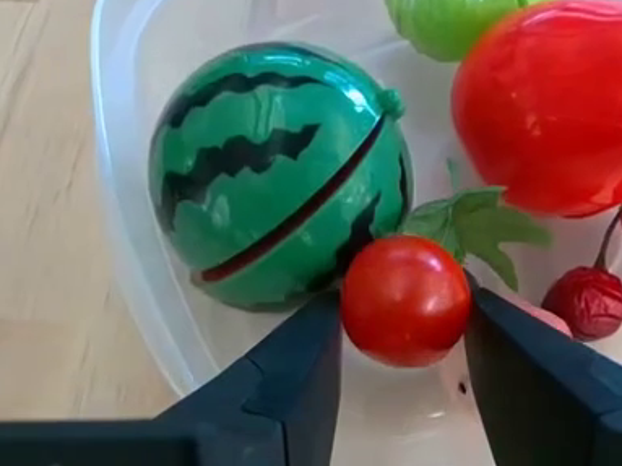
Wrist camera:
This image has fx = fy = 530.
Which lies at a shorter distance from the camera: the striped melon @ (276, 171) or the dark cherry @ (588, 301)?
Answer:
The striped melon.
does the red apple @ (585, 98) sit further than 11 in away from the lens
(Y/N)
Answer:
N.
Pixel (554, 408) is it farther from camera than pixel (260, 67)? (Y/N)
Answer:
N.
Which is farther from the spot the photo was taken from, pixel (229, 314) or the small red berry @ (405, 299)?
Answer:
Pixel (229, 314).
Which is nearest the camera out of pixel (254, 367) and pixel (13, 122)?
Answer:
Pixel (254, 367).
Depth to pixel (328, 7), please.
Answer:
7.6 in.
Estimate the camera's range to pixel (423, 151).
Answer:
6.6 in.
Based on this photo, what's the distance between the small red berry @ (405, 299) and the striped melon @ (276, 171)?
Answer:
1.4 in.
